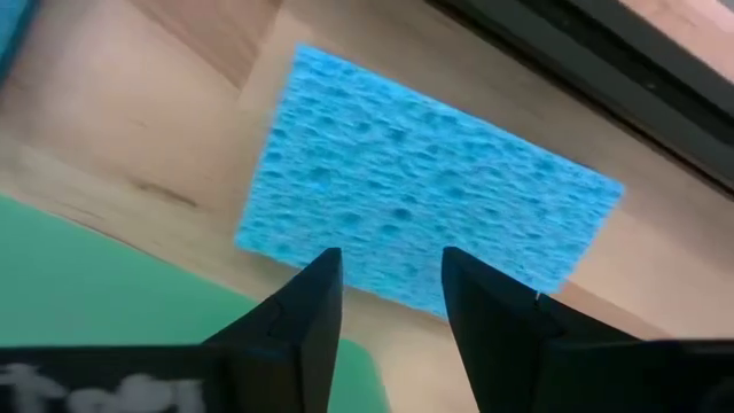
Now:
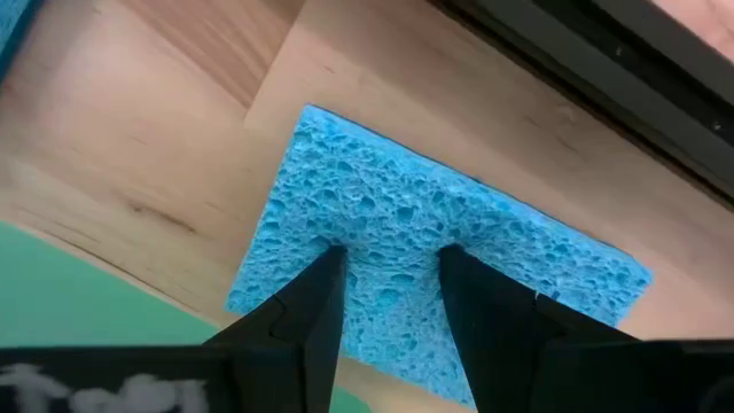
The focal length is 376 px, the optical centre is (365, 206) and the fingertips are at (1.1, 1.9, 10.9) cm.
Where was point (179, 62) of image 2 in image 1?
[175, 50]
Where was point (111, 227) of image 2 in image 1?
[119, 205]
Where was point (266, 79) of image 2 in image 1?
[256, 61]
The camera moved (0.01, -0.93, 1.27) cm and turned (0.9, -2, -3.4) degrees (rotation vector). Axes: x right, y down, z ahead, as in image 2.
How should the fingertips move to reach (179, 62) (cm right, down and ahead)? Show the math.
In image 1: (175, 50)
Lens distortion: small
Without the rotation = (175, 50) rotated by (-0.9, 2, 3.4) degrees = (201, 49)
Shift in x = 201 - 179 = 22 px
Pixels from centre = 201 - 365 = -164 px
Depth = (focal length × move right - pixels from centre × move ahead) / shift = (376 × 0.01 - (-164) × 1.27) / 22 = (3.76 - (-208.28)) / 22 = 212.04 / 22 = 9.6 cm
Right of the camera = (x - centre x) × depth / focal length = (179 - 365) × 9.6 / 376 = -4.7 cm
Down from the camera = (y - centre y) × depth / focal length = (62 - 206) × 9.6 / 376 = -3.7 cm
From the fingertips = (right, down, depth) - fingertips = (-4.7, -3.7, 9.6) - (1.1, 1.9, 10.9) = (-5.8, -5.6, -1.3) cm
Would the fingertips close on that exact spot? no
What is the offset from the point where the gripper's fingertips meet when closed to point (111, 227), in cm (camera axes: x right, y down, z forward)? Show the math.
In image 1: (119, 205)
Lens distortion: small
Without the rotation = (119, 205) rotated by (-0.9, 2, 3.4) degrees = (138, 197)
Shift in y = 197 - 227 = -30 px
Pixels from centre = 197 - 206 = -9 px
Depth = (focal length × move down - pixels from centre × move ahead) / shift = (376 × (-0.93) - (-9) × 1.27) / (-30) = (-349.68 - (-11.43)) / (-30) = -338.25 / (-30) = 11.3 cm
Right of the camera = (x - centre x) × depth / focal length = (111 - 365) × 11.3 / 376 = -7.6 cm
Down from the camera = (y - centre y) × depth / focal length = (227 - 206) × 11.3 / 376 = 0.6 cm
From the fingertips = (right, down, depth) - fingertips = (-7.6, 0.6, 11.3) - (1.1, 1.9, 10.9) = (-8.7, -1.3, 0.4) cm
Would the fingertips close on that exact spot? no
